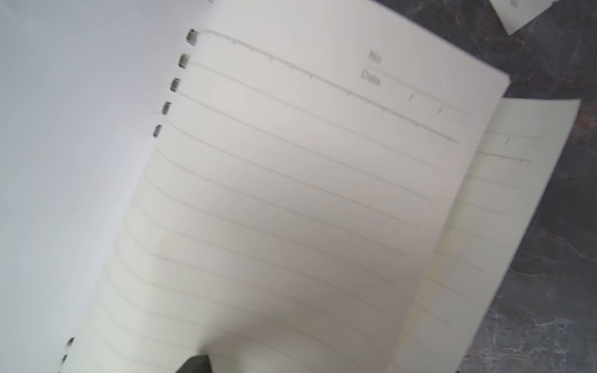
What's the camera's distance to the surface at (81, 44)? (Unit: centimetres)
That's 15.4 centimetres.
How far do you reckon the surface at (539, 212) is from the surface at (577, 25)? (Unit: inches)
roughly 3.0 inches
